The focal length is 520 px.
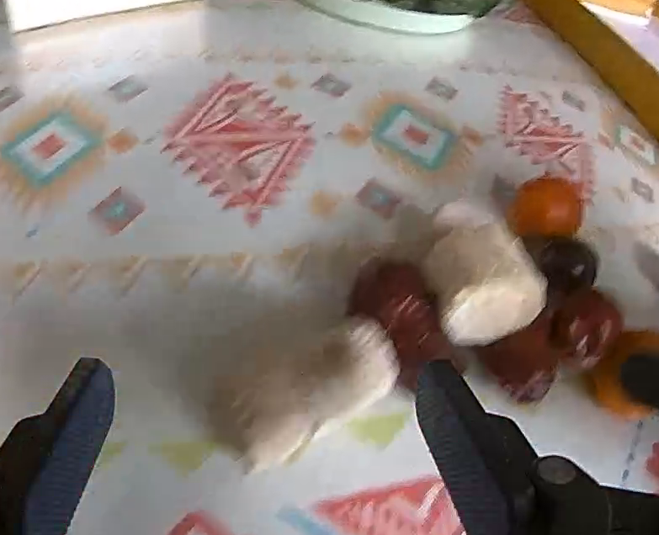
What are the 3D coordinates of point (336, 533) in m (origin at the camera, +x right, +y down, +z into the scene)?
(0.004, 0.080, 0.141)

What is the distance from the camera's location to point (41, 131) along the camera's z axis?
8.52 inches

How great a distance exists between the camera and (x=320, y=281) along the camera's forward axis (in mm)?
195

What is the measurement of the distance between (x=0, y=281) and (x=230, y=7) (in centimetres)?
24.9

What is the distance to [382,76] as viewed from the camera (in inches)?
11.55

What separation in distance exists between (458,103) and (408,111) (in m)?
0.039

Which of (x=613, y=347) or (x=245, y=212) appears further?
(x=245, y=212)

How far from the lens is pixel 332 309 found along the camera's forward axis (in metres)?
0.189

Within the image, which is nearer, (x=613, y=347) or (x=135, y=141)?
(x=613, y=347)

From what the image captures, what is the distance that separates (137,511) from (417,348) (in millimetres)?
97

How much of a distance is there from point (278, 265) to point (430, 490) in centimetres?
9.9

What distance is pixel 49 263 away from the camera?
17.5 cm

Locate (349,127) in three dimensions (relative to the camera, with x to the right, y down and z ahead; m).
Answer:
(0.011, -0.071, 0.257)

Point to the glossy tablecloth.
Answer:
[186,66]

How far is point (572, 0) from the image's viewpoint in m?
0.373

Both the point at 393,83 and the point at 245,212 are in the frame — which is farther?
the point at 393,83

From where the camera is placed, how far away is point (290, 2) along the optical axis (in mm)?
339

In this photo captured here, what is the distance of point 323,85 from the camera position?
0.276 meters
